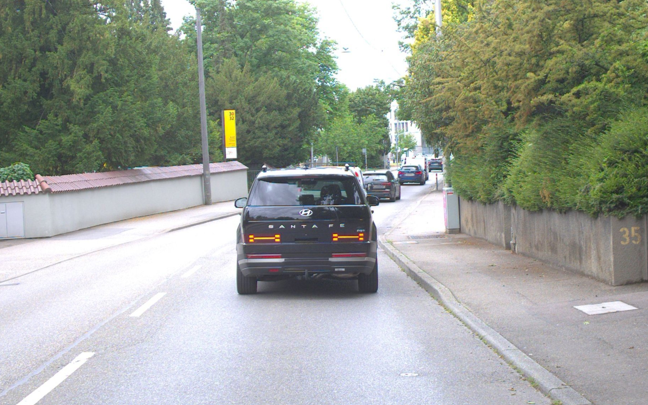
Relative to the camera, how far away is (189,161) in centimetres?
5789

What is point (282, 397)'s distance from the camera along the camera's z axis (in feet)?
28.7

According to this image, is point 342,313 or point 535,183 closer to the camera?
point 342,313

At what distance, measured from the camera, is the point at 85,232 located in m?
37.8

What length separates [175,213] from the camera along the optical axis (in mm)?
47669

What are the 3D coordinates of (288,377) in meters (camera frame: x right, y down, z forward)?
(-0.28, 1.34, 9.43)

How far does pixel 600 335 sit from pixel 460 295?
3.95 meters

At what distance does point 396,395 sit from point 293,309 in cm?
567

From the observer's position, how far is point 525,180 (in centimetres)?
1991

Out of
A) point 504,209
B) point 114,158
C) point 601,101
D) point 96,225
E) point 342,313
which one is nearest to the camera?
point 342,313

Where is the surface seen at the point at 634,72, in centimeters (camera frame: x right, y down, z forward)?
(401, -167, 1581)

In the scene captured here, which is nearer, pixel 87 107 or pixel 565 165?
pixel 565 165

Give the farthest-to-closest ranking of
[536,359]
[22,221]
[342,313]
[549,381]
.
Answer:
[22,221] → [342,313] → [536,359] → [549,381]

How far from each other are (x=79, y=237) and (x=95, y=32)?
1060 centimetres

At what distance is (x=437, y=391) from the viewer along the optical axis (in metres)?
8.91

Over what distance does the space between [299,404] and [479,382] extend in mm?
1625

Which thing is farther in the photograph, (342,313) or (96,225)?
(96,225)

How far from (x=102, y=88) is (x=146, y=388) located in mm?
38225

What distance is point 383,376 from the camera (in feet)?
31.6

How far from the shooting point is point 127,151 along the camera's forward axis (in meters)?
45.6

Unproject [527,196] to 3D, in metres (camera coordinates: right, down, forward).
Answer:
(3.25, -0.10, 19.49)

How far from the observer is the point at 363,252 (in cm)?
1518

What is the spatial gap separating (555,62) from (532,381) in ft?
28.0
